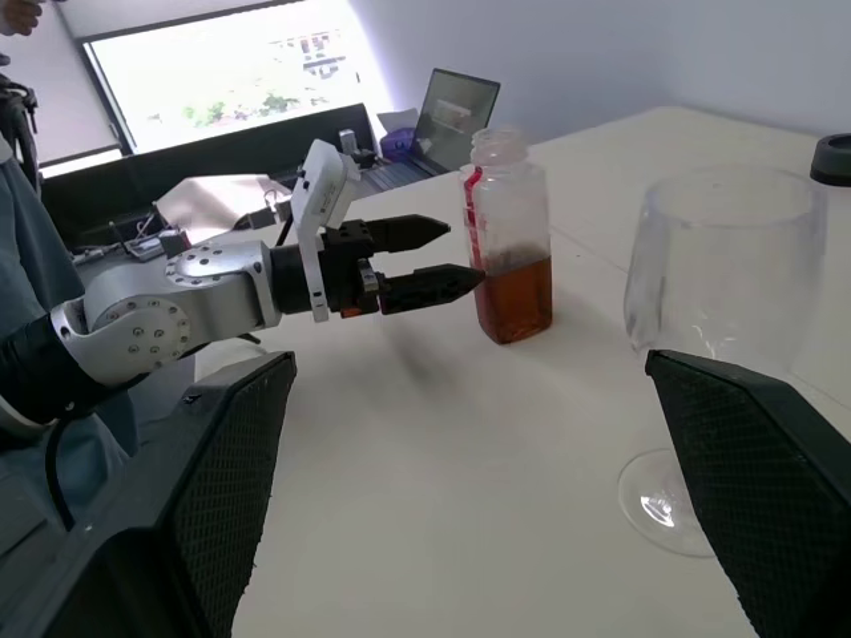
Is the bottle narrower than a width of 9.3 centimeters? Yep.
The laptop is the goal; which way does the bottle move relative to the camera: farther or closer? Farther.
